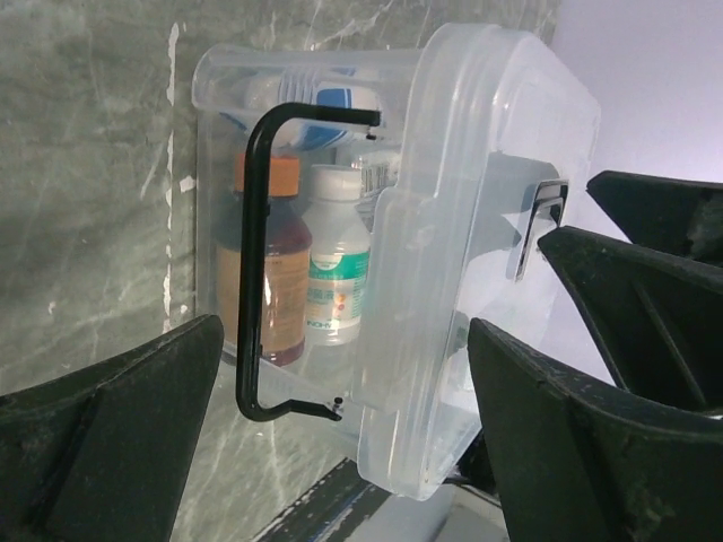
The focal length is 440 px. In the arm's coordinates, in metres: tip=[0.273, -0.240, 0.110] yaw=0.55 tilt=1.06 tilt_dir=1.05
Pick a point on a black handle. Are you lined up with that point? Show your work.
Black handle: pixel (257, 166)
Going straight down, the gripper lands at: (364, 329)
Error right in the image ≈ -0.014 m
Error up in the image ≈ 0.054 m
Image right, in the arm's axes = (cos(yaw), sin(yaw)) = (cos(0.55), sin(0.55)) = (0.853, 0.523)
Image up, in the arm's axes = (-sin(yaw), cos(yaw)) = (-0.523, 0.853)
Move = error right · image right + error up · image up = -0.014 · (0.853, 0.523) + 0.054 · (-0.523, 0.853) = (-0.040, 0.039) m
Goal = tip + move = (0.273, -0.240) + (-0.040, 0.039) = (0.233, -0.201) m
Length of the move = √((-0.040)² + 0.039²) = 0.056 m
Lined up (within 0.02 m)? 0.056 ≥ 0.02, so no
